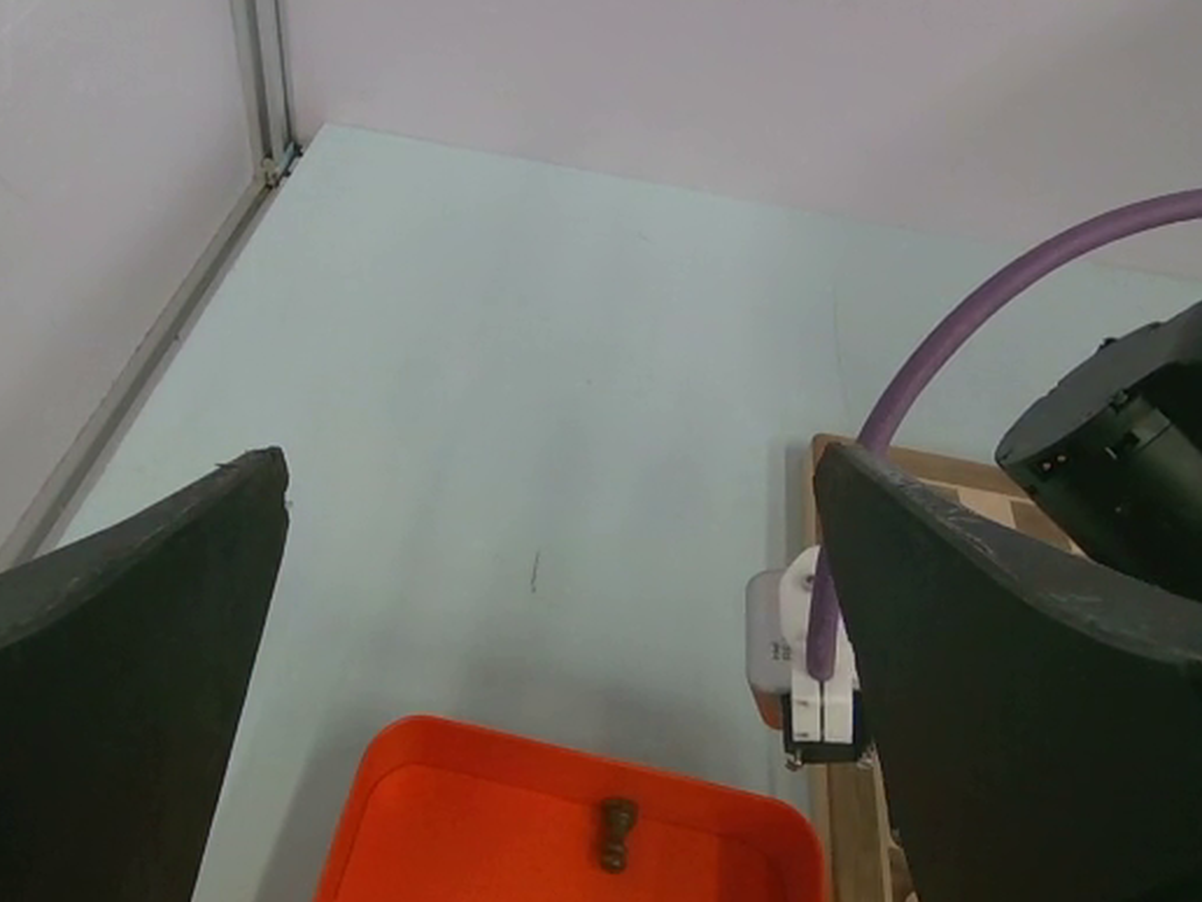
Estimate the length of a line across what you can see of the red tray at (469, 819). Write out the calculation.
Real span ≈ 18.3 cm
Edges: (343, 814), (797, 814)
Span in the image = 797 − 343 = 454 px
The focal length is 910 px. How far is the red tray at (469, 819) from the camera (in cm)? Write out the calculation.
Distance = focal length × real span / span in the image = 910 × 18.3 / 454 = 36.7 cm
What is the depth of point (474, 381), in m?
0.57
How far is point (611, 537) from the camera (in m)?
0.50
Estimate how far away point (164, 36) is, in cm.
57.1
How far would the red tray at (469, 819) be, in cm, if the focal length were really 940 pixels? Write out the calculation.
Distance = focal length × real span / span in the image = 940 × 18.3 / 454 = 37.9 cm
